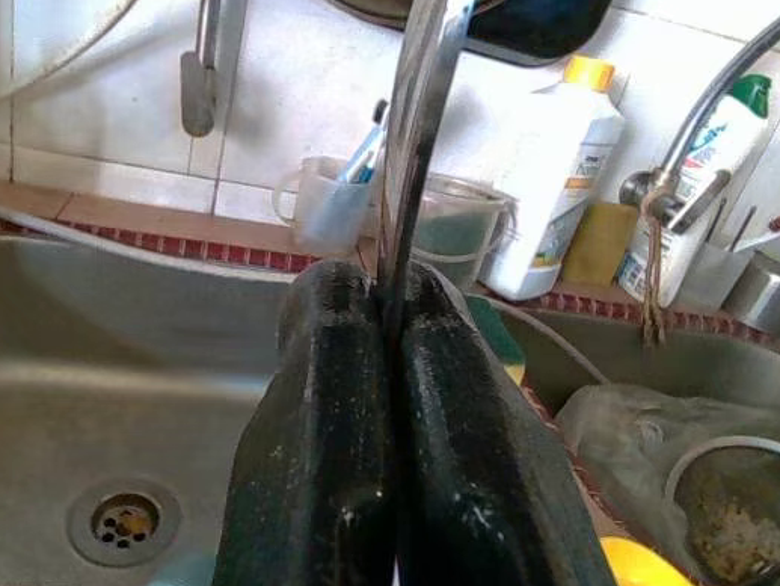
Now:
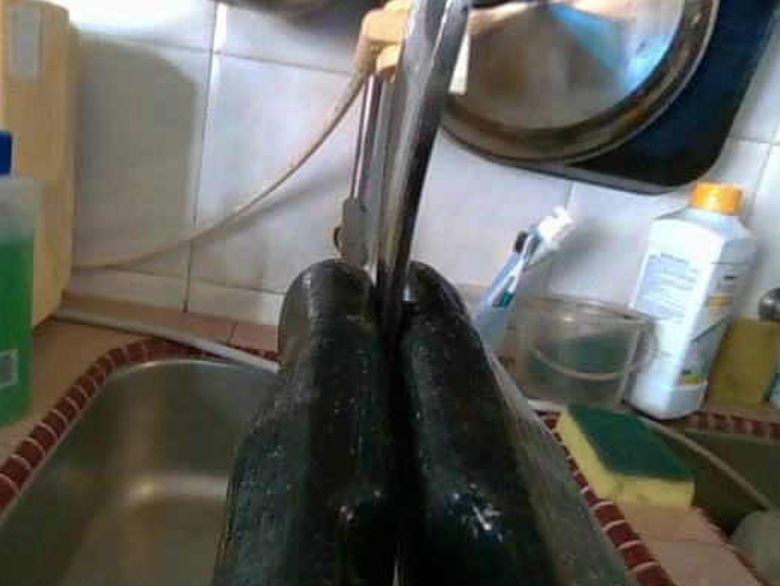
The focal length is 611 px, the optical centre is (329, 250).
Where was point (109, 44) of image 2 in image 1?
out of view
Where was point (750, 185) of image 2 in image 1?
[624, 61]
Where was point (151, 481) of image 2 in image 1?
out of view
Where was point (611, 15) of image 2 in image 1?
out of view
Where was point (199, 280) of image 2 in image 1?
[25, 145]
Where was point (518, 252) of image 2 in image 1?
[377, 123]
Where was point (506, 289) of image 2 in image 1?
[365, 164]
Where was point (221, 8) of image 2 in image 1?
out of view
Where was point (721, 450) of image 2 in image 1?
[567, 329]
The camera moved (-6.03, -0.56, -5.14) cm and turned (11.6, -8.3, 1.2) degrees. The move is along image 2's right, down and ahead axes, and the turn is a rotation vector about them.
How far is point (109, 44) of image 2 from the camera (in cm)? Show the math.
Match in image 1: out of view, so can't triangulate
Estimated depth ≈ 59.5 cm
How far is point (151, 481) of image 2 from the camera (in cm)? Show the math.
Match in image 1: out of view, so can't triangulate
Estimated depth ≈ 57.4 cm
